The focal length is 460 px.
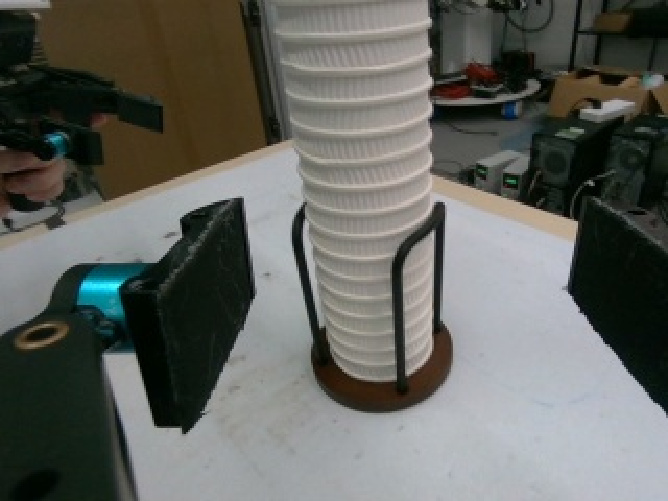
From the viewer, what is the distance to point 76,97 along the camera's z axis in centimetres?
37.8

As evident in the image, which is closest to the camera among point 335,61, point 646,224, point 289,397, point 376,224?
point 646,224

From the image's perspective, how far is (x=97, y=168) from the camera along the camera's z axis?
1844mm

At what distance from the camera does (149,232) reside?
573 millimetres

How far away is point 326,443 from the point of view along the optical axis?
0.951 ft

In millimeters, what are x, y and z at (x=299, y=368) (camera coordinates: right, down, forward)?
(-25, 90, 349)

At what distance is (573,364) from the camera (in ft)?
1.028

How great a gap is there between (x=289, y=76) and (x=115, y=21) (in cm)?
174.7

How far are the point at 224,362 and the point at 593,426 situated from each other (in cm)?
27.0

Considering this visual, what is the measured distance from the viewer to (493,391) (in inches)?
11.97

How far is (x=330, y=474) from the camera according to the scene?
10.69 inches

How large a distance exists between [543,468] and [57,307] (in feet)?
0.880

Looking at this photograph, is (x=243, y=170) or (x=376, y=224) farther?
(x=243, y=170)

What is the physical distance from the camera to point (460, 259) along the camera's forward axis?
1.450 ft

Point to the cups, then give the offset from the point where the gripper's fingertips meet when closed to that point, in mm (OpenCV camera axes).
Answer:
(368,157), offset (-2, -53, 115)

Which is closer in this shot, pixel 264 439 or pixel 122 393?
pixel 264 439

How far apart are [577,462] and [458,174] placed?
2.089m

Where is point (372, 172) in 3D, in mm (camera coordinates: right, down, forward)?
(20, -40, 230)
